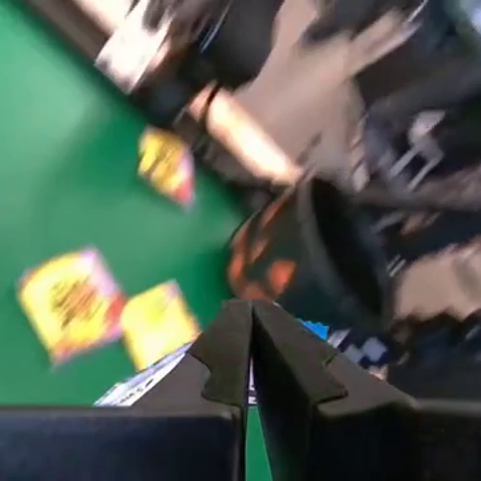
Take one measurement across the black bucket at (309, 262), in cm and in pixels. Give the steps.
Real span ≈ 18.9 cm
Opposite edges: (238, 229), (388, 269)
Span in the image = √((388 - 238)² + (269 - 229)²) = 155 px
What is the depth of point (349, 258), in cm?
53.8
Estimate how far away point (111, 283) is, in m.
0.38
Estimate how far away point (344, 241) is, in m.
0.54
